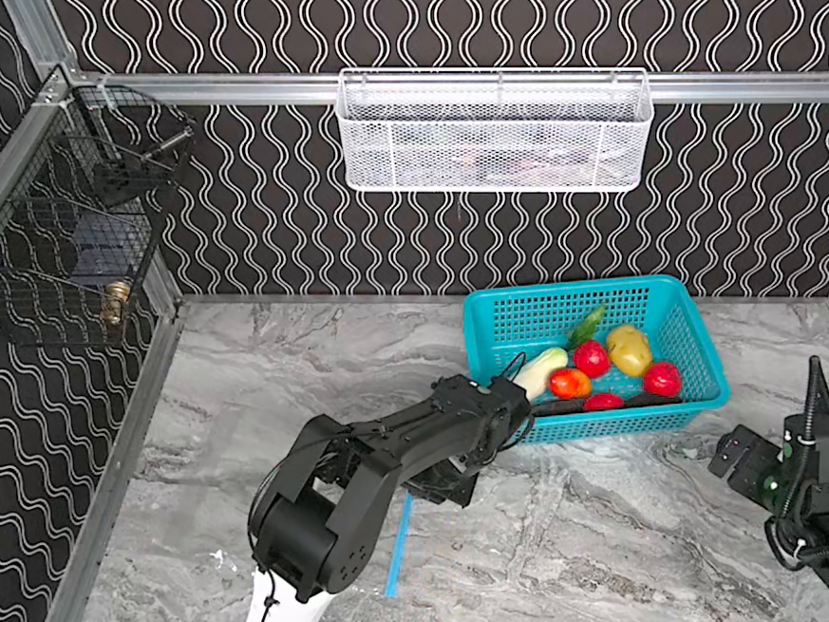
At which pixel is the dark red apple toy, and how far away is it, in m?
(593, 360), 1.083 m
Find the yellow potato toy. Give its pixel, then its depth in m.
(628, 349), 1.103 m
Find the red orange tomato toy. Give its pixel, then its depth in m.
(566, 383), 1.049 m
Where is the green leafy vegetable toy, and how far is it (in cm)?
(584, 332), 111.6 cm
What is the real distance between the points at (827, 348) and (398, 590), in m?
0.796
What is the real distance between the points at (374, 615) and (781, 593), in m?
0.521
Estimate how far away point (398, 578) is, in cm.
91.7
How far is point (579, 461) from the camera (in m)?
1.029
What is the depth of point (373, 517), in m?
0.585
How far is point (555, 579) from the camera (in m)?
0.920
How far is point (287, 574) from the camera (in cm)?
60.7
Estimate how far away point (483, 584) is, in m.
0.917
